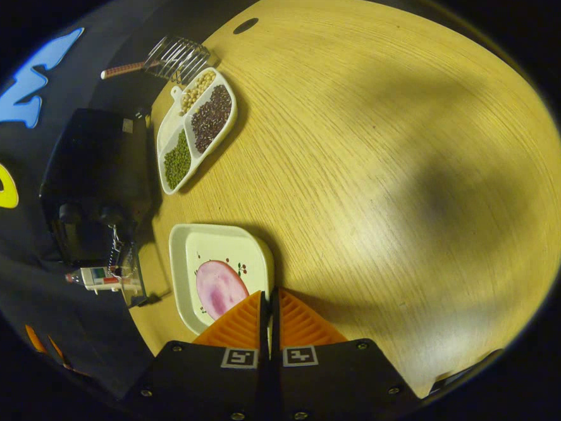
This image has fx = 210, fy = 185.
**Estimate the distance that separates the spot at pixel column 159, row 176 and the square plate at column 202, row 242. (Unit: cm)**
approx. 17.5 cm

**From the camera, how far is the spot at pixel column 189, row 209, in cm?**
approx. 21.6 cm

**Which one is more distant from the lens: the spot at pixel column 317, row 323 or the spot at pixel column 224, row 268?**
the spot at pixel column 224, row 268

